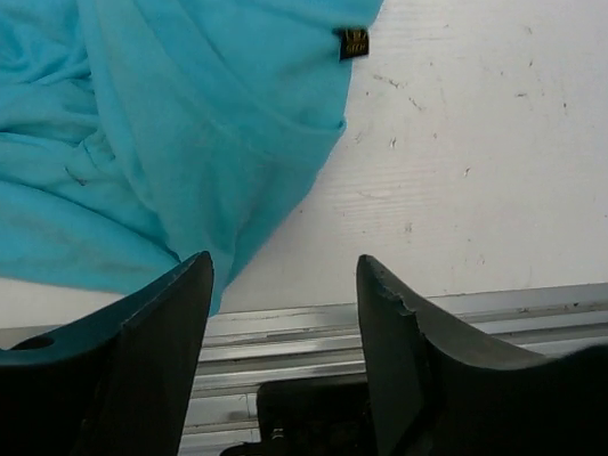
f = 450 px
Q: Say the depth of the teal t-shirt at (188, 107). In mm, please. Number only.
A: 212
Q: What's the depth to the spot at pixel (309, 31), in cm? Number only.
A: 23
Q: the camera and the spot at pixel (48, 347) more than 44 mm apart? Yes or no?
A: Yes
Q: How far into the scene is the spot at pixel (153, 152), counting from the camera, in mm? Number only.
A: 216
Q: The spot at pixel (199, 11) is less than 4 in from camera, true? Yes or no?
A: No
